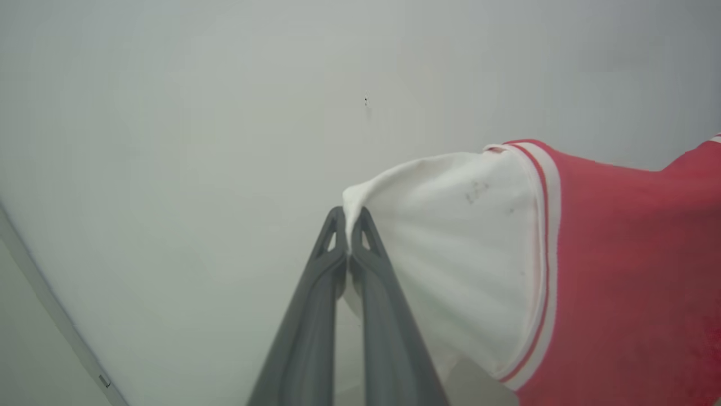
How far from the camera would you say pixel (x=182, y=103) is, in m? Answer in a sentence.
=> Seen from the camera, pixel (x=182, y=103) lies at a depth of 0.525 meters.
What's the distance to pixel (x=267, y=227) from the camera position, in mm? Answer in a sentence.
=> Looking through the camera, pixel (x=267, y=227) is about 593 millimeters away.
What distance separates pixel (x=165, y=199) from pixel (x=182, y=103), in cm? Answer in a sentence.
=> The Euclidean distance from pixel (x=165, y=199) to pixel (x=182, y=103) measures 19.6 centimeters.
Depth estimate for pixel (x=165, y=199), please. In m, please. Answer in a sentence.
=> Looking through the camera, pixel (x=165, y=199) is about 0.552 meters away.
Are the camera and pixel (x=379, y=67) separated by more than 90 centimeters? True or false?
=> False.
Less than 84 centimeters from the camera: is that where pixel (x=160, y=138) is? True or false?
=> True.
